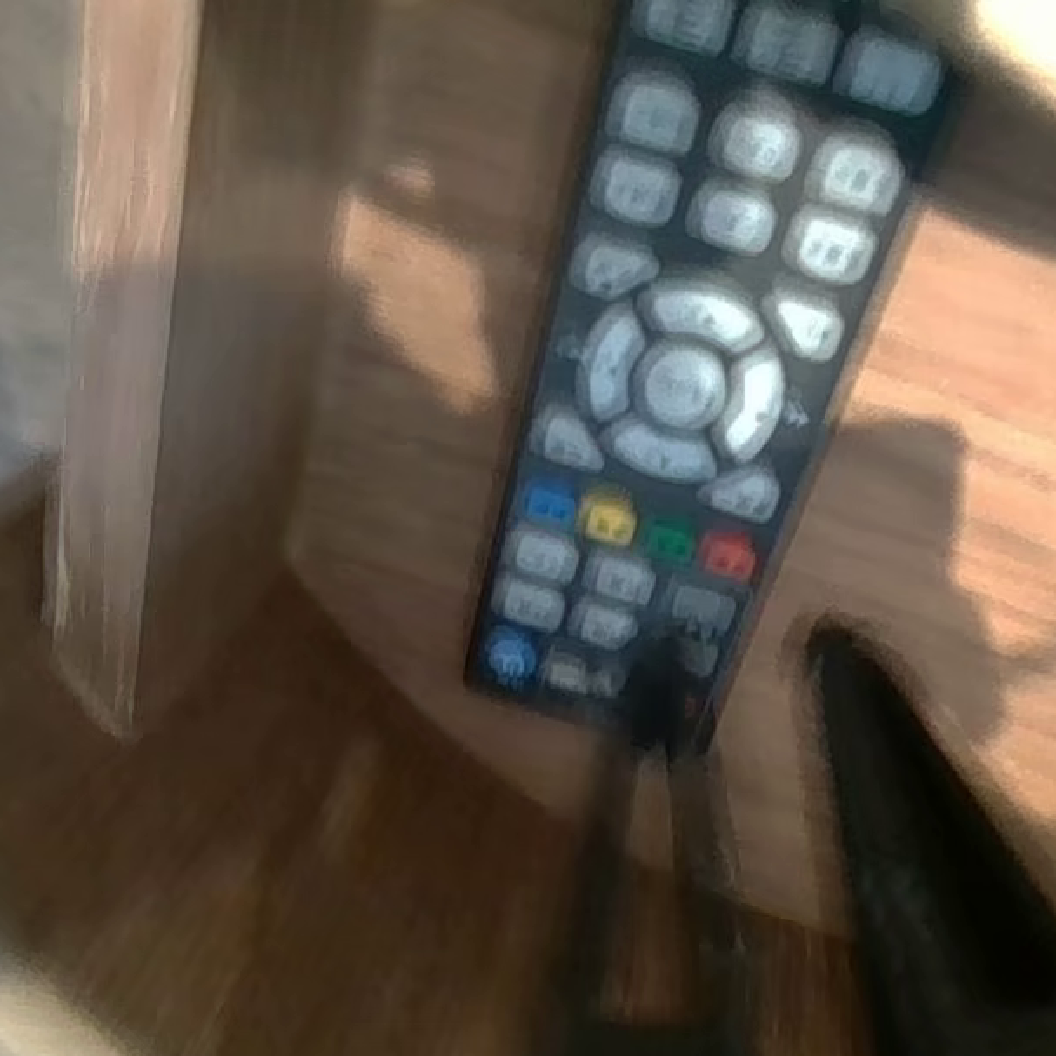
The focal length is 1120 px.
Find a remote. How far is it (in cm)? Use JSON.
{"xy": [771, 98], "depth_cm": 15.1}
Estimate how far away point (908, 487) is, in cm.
19.1
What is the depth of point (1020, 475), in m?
0.188
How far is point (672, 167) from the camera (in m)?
0.158
